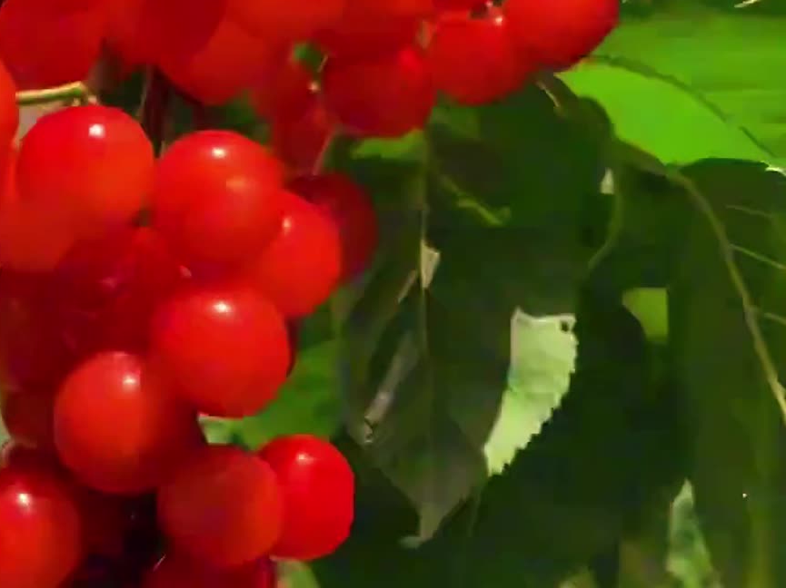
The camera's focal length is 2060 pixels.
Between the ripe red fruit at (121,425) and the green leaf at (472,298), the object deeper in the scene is the green leaf.
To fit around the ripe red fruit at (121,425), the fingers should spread 0.7 inches.
